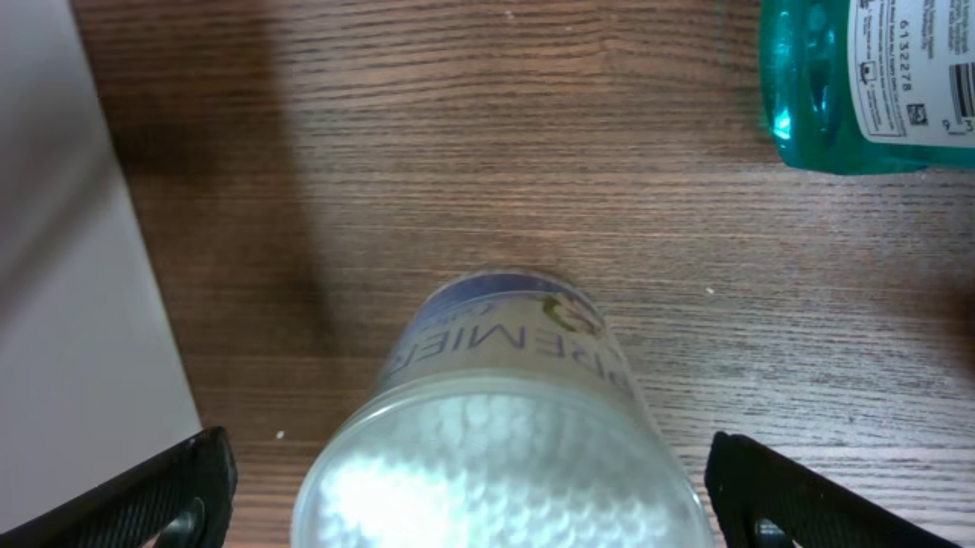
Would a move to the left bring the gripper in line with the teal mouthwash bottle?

No.

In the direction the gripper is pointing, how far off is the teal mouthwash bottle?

31 millimetres.

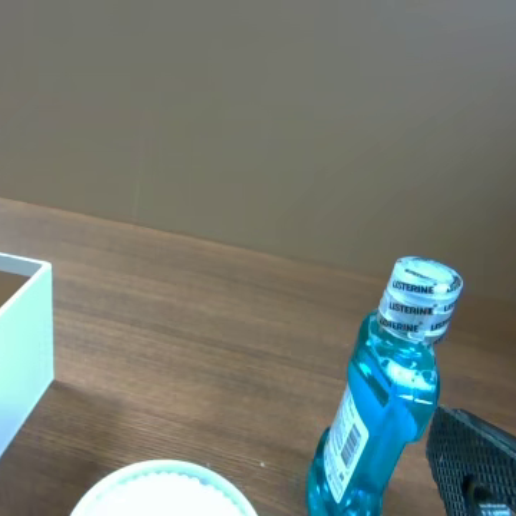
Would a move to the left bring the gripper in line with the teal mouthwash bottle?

No.

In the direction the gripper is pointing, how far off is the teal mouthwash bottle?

98 millimetres.

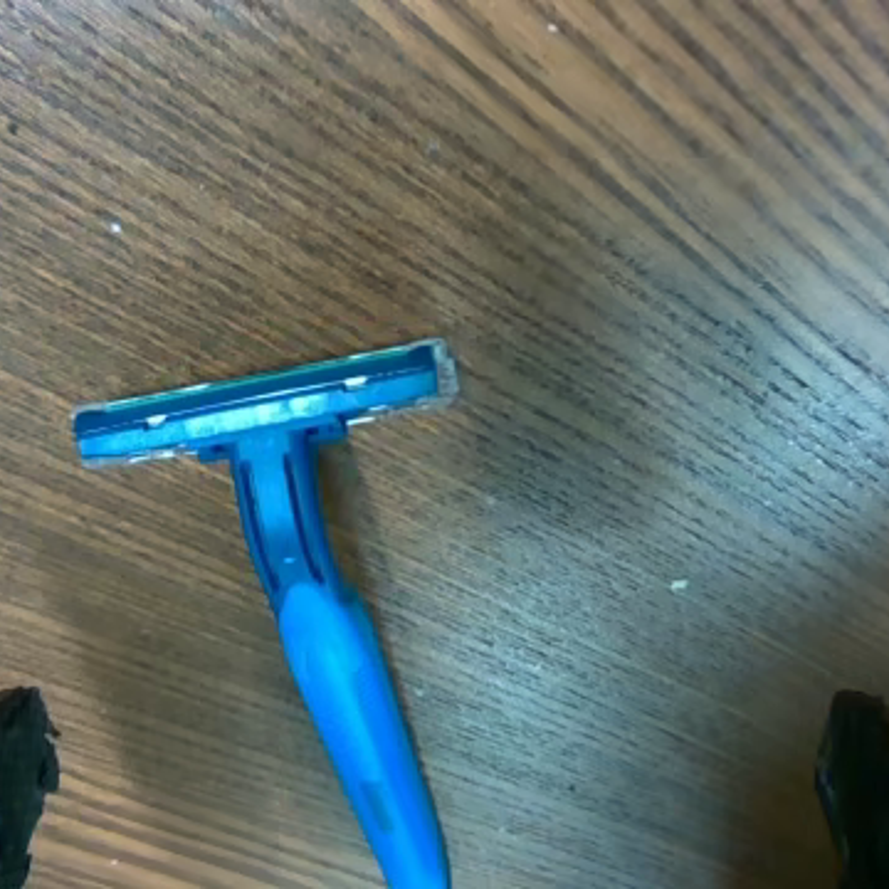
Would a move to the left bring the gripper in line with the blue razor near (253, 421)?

Yes.

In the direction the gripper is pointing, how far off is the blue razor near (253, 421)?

8 millimetres.

